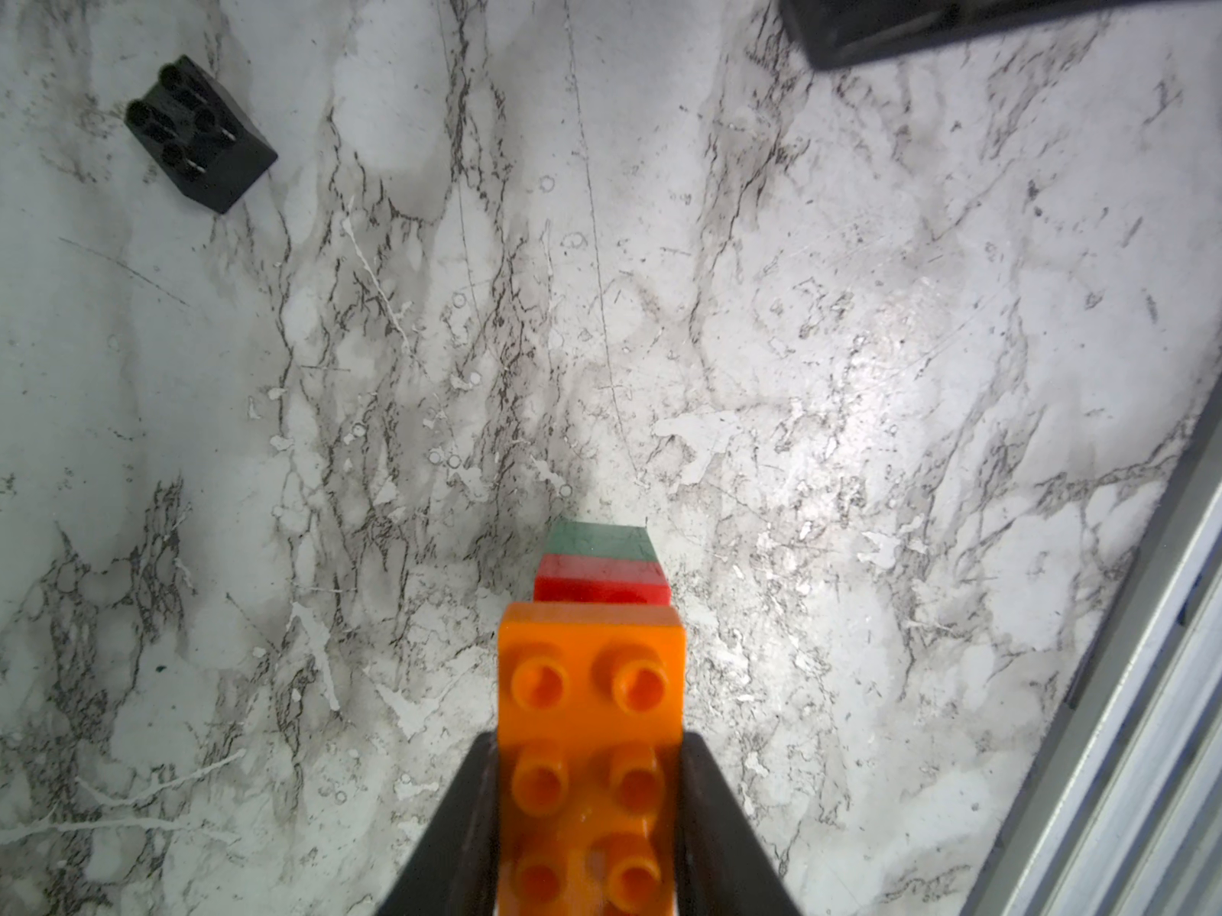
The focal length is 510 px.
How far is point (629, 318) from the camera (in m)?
0.196
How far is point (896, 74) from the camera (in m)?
0.187
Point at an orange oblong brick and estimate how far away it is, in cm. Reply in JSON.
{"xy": [592, 712], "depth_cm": 7.9}
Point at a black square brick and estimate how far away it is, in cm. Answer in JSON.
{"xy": [198, 133], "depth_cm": 16.9}
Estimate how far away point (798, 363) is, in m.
0.199
